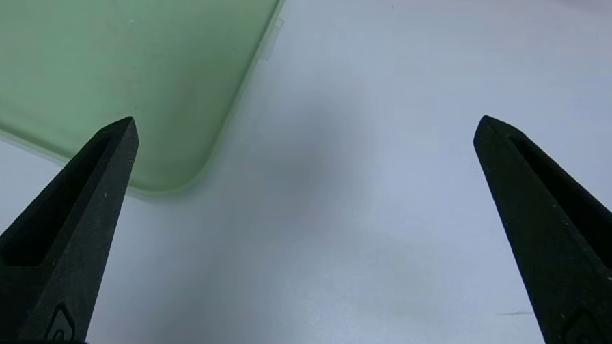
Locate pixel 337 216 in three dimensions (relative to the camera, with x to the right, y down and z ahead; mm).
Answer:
(18, 27, 271)

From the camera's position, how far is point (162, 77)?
0.274 meters

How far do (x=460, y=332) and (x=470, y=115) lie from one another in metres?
0.132

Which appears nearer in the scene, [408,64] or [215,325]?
[215,325]

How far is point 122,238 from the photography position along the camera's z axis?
0.841ft

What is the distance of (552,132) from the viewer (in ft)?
0.965

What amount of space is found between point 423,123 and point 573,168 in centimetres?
9.7

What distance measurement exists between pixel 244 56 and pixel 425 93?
11.9 cm

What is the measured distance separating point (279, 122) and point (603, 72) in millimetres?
217

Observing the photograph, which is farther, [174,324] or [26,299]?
[174,324]

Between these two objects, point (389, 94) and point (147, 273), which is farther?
point (389, 94)

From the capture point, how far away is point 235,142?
0.273 meters

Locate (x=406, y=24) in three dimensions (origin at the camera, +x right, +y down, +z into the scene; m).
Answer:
(0.066, -0.098, 0.298)

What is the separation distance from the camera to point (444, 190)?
0.281 metres

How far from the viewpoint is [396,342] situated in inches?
10.31

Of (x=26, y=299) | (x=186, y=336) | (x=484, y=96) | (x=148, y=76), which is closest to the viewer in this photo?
(x=26, y=299)

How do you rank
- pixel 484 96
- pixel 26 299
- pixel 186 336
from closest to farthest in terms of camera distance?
pixel 26 299 → pixel 186 336 → pixel 484 96

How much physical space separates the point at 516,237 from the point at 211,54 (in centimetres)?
22.5

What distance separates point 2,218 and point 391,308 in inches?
9.29

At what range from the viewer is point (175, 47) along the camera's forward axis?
27.8cm

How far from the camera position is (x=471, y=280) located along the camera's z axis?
27.2 cm

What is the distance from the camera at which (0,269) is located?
0.221 ft

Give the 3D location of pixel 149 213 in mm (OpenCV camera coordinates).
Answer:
(-94, 25, 260)
